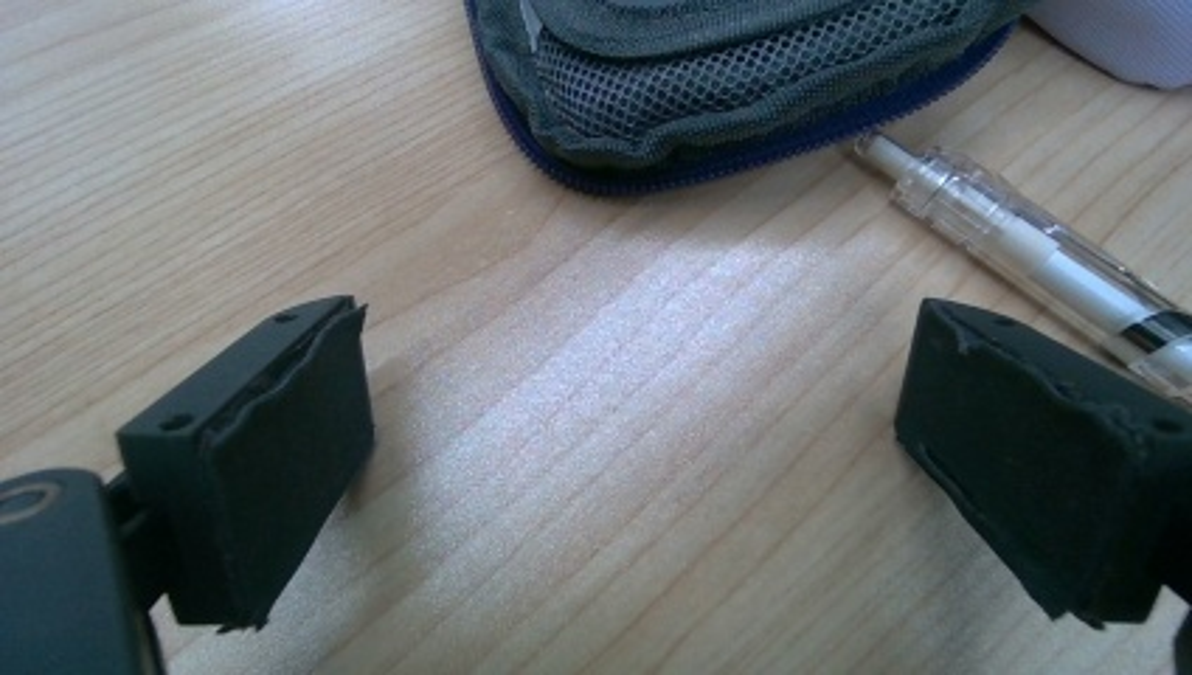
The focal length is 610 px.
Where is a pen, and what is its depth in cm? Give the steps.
Pixel: (948, 192)
Edges: (1015, 281), (1058, 222)
Span in pixels = √((1058 − 1015)² + (281 − 222)²) = 73 px
Real span ≈ 1.2 cm
Distance from the camera = focal length × real span / span in pixels = 610 × 1.2 / 73 = 10.0 cm
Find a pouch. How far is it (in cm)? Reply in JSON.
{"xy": [659, 94], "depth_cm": 10.6}
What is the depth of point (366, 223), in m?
0.114
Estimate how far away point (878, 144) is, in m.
0.117
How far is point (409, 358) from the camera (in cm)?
10.3
